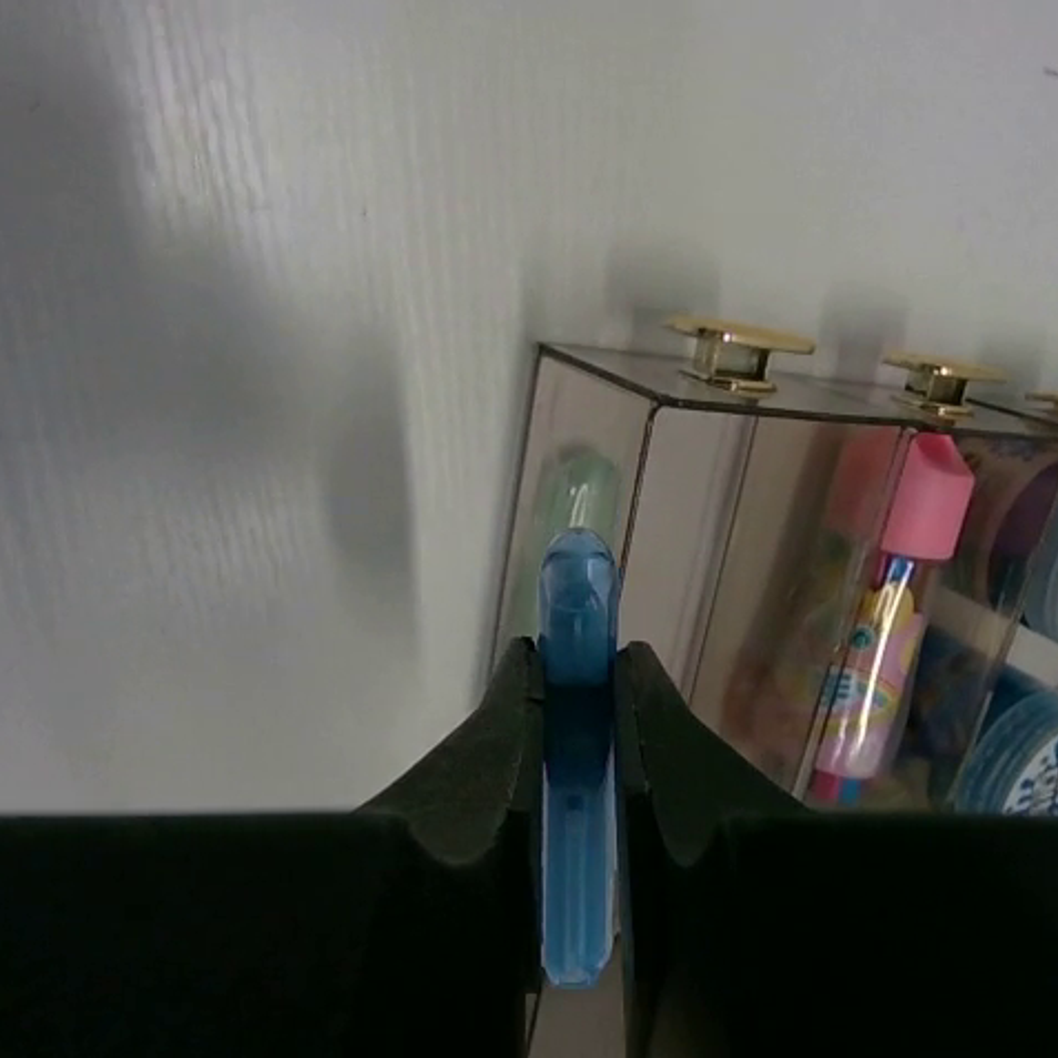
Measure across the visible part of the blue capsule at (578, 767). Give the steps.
Real span ≈ 7.1 cm
Opposite edges: (578, 529), (578, 988)
Span in the image = 988 - 529 = 459 px
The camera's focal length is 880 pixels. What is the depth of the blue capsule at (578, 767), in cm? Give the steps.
Depth = focal length × real span / span in the image = 880 × 7.1 / 459 = 13.6 cm
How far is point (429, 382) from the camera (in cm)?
22.1
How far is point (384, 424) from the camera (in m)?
0.220
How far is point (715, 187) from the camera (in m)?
0.240
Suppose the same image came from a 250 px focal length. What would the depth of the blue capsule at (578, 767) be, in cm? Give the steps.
Depth = focal length × real span / span in the image = 250 × 7.1 / 459 = 3.9 cm
